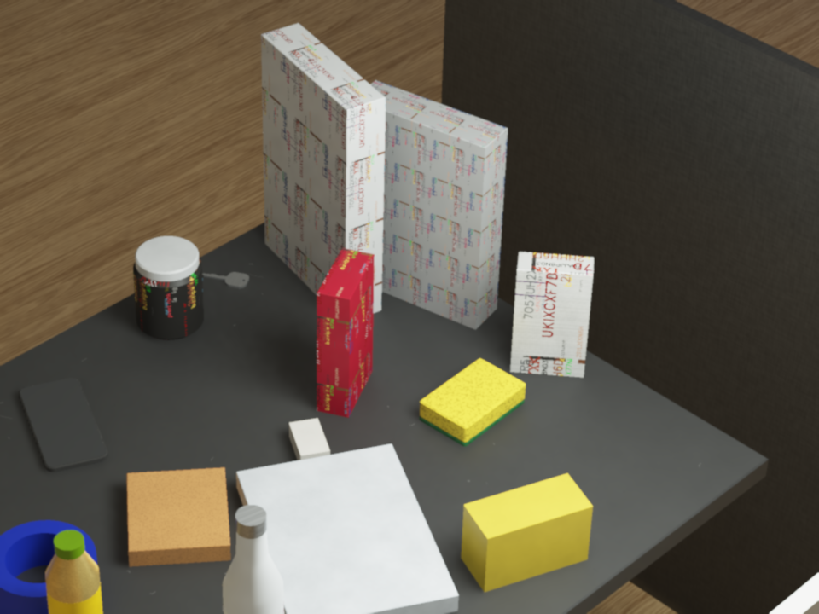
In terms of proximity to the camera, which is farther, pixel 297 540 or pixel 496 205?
pixel 496 205

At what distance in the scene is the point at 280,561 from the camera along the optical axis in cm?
238.7

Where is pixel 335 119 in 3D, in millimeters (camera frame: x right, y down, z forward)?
(-86, -218, 2595)

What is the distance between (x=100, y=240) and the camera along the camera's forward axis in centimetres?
391.4

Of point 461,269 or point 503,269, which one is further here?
point 503,269

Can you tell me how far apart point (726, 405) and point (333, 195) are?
2.118 feet

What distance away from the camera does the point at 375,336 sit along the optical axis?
8.978ft

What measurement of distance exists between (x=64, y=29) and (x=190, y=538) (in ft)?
7.435

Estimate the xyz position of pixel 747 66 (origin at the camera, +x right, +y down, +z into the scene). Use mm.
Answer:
(405, -288, 2668)

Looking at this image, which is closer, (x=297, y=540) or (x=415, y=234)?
(x=297, y=540)

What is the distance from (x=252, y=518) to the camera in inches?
84.22

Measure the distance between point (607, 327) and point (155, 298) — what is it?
69.5cm

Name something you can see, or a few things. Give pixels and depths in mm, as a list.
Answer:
- box (345, 332): 2537 mm
- bottle (252, 569): 2163 mm

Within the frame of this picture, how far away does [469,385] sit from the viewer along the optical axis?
2.618 metres

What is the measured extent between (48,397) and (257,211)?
1.417 m

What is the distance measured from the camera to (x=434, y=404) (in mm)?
2590

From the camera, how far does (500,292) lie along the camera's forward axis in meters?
3.199

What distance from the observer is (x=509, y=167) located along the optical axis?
306.4 cm
